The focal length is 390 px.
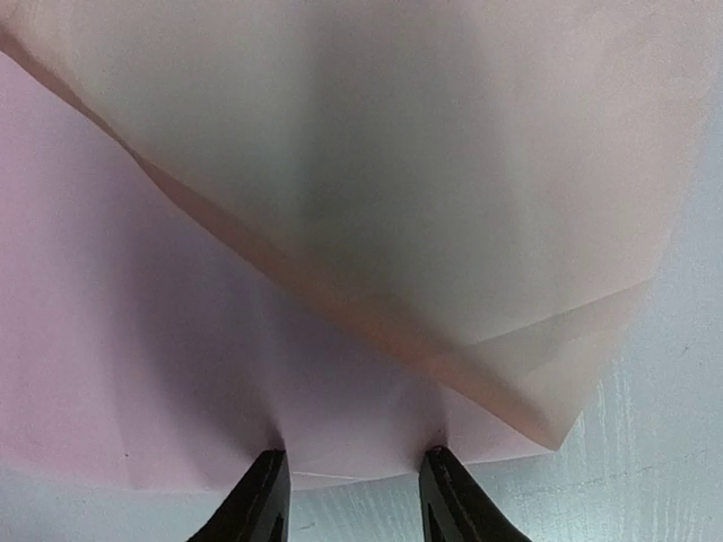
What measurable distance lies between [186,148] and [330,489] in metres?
0.104

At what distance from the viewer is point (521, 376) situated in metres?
0.088

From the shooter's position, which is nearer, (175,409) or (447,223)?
(447,223)

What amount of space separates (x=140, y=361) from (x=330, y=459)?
0.065 m

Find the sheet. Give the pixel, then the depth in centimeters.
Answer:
(170, 316), 10.3 centimeters

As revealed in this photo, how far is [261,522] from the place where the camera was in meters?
0.071

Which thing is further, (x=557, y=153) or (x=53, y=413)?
(x=53, y=413)

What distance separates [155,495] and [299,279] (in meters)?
0.104

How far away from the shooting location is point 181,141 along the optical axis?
95 mm

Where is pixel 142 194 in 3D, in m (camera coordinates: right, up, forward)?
(-0.060, 0.022, 0.099)

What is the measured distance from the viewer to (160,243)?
10.0 cm

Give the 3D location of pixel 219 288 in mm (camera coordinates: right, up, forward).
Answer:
(-35, -4, 98)

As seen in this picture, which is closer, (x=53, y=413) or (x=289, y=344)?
(x=289, y=344)

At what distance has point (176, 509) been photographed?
0.378 feet

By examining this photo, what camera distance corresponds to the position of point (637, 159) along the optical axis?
7.5 centimetres

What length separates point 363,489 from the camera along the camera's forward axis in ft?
0.327

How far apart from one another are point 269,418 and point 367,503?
0.126 ft

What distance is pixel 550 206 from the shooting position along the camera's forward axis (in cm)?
8.1
